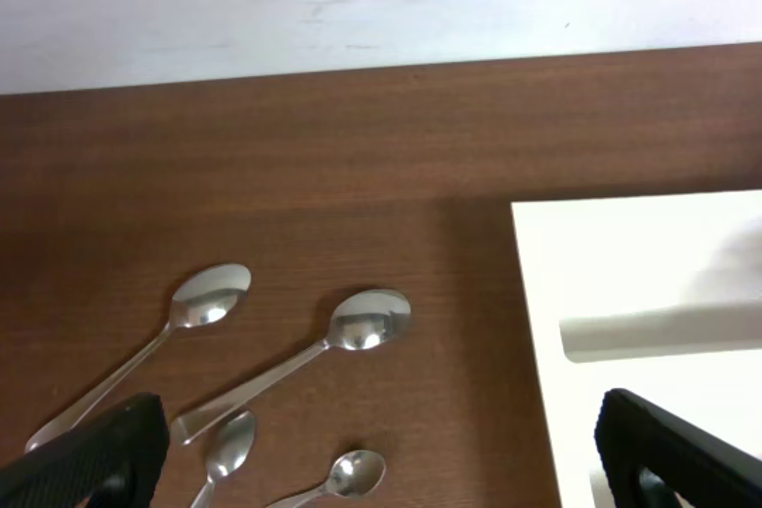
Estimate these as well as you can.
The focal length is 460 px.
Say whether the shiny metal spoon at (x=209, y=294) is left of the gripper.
Yes.
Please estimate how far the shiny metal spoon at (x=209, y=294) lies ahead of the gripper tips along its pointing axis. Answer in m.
0.224 m.
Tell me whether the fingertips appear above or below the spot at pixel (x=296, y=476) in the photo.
Above.
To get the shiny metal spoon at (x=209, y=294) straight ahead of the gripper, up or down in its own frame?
Down.
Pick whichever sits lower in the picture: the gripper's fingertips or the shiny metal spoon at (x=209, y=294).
The gripper's fingertips.
